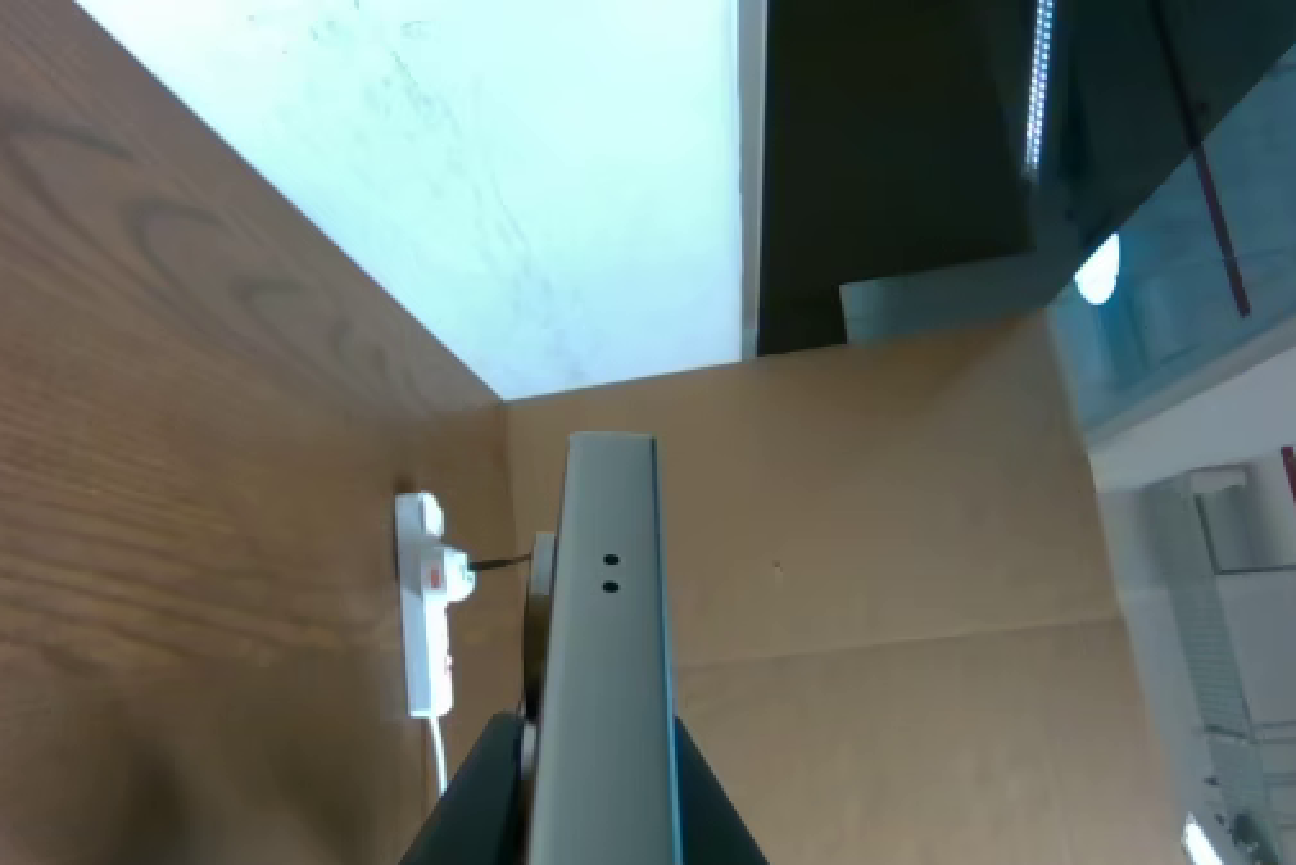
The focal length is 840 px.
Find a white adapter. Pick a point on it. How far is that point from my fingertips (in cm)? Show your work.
Where the fingertips would meet: at (583, 758), depth ≈ 9.5 cm
White adapter: at (434, 565), depth ≈ 76.2 cm
Forward = object depth - fingertip depth = 76.2 - 9.5 = 66.7 cm
Right of the fingertips ≈ -14.2 cm
Down from the fingertips ≈ 6.0 cm
Total distance = √(forward² + right² + down²) = √(66.7² + (-14.2)² + 6.0²) = 68.5 cm
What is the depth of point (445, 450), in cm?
96.8
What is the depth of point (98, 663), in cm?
40.0
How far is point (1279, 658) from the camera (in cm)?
279.0
